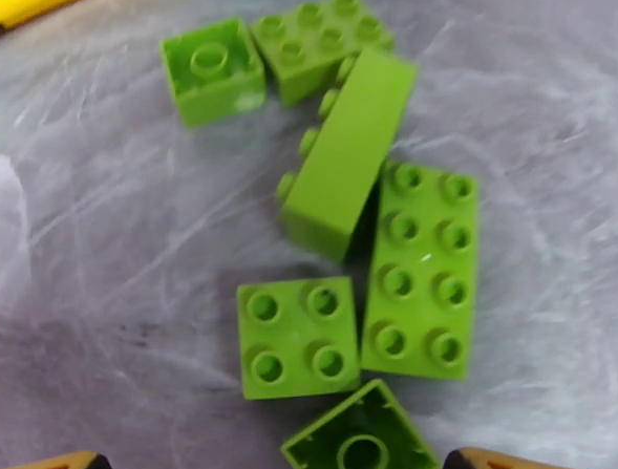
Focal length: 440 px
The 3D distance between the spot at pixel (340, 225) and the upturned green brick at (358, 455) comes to 6.3 centimetres.
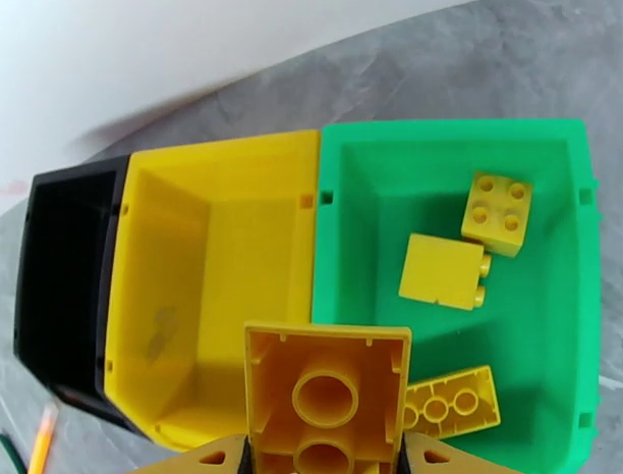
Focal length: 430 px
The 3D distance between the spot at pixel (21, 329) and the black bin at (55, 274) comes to 5.5 centimetres.
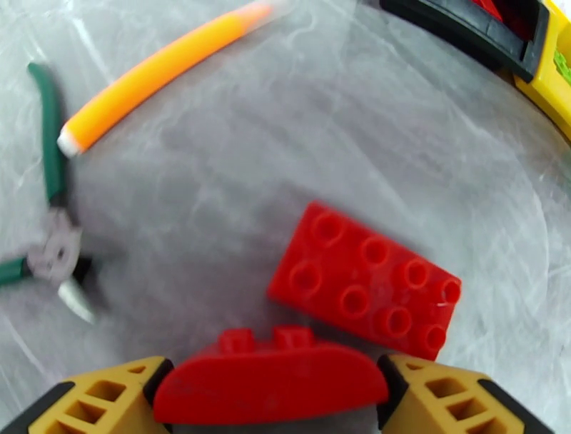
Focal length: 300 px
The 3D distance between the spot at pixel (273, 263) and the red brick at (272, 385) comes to 4.9 centimetres.
